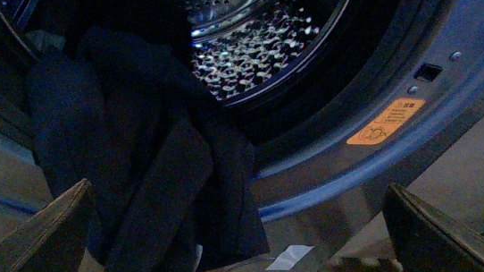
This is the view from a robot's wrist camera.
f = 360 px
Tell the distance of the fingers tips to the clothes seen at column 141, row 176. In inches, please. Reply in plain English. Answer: The gap is 7.6 inches.
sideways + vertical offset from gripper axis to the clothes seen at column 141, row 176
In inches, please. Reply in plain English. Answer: You'd move 2.3 inches left and 4.3 inches down.
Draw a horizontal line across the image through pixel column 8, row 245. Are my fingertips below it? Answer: No.
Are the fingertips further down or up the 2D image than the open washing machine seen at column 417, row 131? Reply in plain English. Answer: The fingertips are further down in the 2D image.
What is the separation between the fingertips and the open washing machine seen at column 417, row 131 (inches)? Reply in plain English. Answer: My estimate: 11.5 inches.
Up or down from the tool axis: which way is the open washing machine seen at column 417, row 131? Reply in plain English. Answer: It's down in the gripper's frame.
